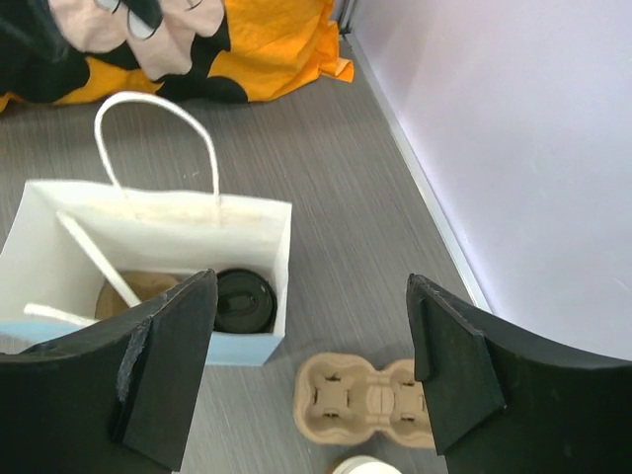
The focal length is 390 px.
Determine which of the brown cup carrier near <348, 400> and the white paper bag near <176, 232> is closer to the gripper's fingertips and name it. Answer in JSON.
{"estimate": "white paper bag"}

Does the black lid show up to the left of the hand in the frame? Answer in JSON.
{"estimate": true}

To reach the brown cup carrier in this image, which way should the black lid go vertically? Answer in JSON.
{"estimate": "down"}

